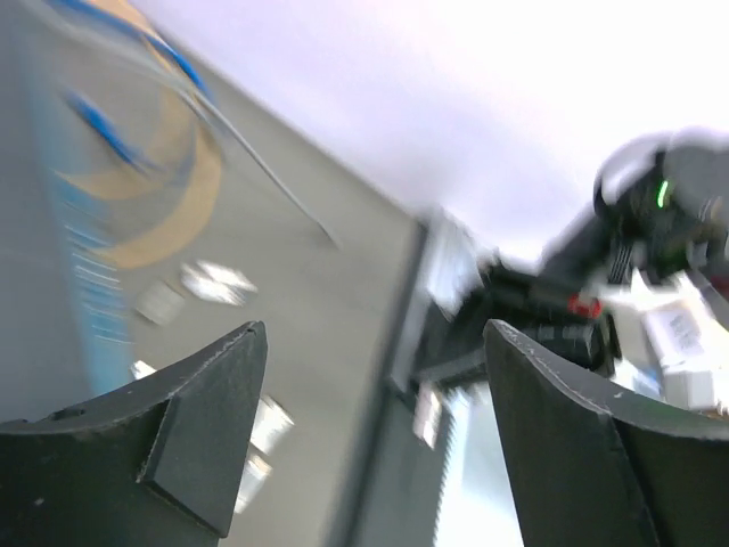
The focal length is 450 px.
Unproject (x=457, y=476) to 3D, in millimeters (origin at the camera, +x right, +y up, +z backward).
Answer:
(123, -286, -625)

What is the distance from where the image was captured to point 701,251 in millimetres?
321

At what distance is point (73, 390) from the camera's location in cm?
16.8

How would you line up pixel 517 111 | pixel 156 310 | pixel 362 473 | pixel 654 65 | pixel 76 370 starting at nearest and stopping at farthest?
pixel 76 370 < pixel 156 310 < pixel 362 473 < pixel 654 65 < pixel 517 111

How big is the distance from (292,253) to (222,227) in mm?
103

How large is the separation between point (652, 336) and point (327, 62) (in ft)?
2.11

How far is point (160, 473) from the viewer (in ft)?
0.26

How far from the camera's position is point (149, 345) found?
1.571 feet

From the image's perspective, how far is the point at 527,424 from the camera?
0.11 meters

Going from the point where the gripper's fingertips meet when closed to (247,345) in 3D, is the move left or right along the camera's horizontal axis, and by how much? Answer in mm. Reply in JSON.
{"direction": "left", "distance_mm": 37}

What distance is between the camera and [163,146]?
602 mm

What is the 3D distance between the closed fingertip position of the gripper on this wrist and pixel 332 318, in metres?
0.49

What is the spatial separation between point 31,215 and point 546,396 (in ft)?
0.70

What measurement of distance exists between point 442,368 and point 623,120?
559mm

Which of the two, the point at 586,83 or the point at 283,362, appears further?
the point at 586,83

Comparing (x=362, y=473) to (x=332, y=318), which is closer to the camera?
(x=362, y=473)

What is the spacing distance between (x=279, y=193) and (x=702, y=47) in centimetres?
60.2

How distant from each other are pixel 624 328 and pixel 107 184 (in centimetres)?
56.0

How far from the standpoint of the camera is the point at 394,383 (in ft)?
2.09

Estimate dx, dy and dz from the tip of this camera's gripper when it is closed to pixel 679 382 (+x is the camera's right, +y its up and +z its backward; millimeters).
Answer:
(156, -36, -74)

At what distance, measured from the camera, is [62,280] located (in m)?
0.18

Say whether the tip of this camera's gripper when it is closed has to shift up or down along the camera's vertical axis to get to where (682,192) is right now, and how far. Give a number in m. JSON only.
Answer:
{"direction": "up", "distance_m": 0.068}

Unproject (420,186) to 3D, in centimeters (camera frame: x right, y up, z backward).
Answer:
(9.6, 16.7, -84.9)

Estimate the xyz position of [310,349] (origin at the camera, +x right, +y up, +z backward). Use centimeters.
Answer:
(-7.9, -9.9, -58.9)

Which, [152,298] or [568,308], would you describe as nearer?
[568,308]

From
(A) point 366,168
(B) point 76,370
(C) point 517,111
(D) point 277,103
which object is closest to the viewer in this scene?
(B) point 76,370

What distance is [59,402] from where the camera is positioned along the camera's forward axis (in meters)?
0.16
